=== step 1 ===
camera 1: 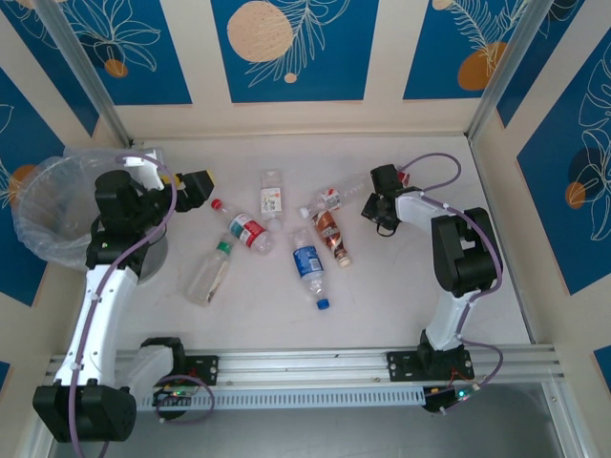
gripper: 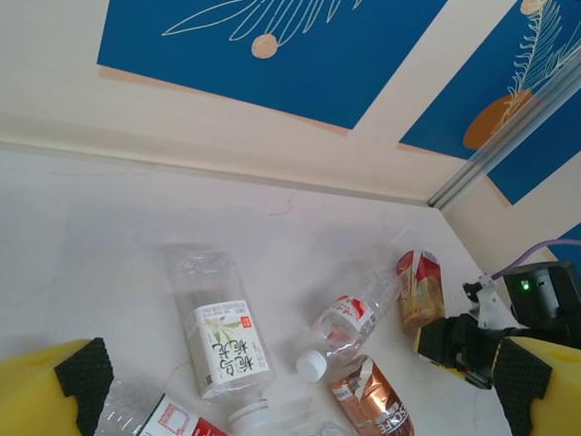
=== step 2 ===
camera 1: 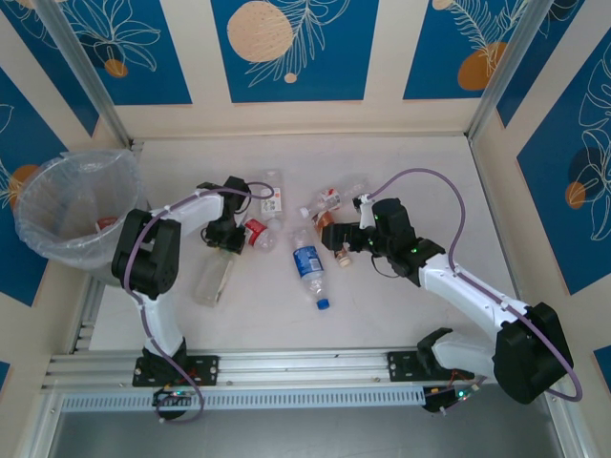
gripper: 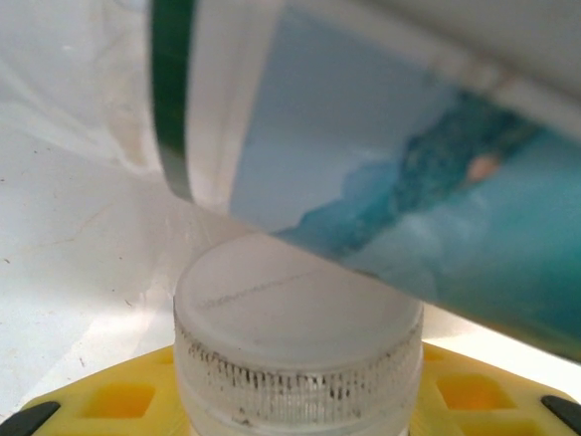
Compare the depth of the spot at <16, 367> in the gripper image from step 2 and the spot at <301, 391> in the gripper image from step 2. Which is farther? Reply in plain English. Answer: It's the spot at <16, 367> in the gripper image from step 2.
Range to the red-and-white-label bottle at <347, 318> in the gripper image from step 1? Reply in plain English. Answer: 0.48 metres.
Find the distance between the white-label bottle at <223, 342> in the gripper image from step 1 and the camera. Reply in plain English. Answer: I'd estimate 0.39 metres.
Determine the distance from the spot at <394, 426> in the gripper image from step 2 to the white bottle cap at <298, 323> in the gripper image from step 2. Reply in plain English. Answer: It comes to 0.02 metres.
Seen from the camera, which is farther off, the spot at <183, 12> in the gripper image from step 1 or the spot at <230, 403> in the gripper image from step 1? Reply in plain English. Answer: It would be the spot at <183, 12> in the gripper image from step 1.
